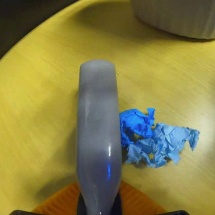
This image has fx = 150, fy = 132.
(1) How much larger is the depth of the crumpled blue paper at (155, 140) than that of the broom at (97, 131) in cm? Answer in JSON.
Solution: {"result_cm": 2.1}
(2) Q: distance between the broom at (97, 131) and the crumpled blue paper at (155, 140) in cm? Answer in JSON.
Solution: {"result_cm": 6.0}
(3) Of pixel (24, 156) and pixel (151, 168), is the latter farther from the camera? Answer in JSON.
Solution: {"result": false}
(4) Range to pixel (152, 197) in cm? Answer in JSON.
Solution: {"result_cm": 12.7}
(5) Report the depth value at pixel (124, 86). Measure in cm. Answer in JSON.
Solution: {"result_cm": 18.4}
